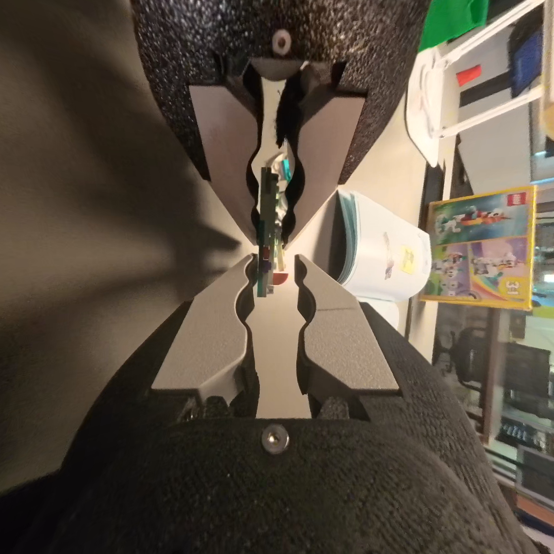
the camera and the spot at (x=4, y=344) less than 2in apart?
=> no
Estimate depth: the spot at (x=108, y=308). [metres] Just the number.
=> 0.123
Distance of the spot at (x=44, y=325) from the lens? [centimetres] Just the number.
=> 10.7
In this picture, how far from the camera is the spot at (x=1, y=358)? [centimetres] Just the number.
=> 9.9
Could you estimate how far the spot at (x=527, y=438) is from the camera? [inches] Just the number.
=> 176.9
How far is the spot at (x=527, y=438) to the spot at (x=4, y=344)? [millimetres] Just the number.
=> 7318
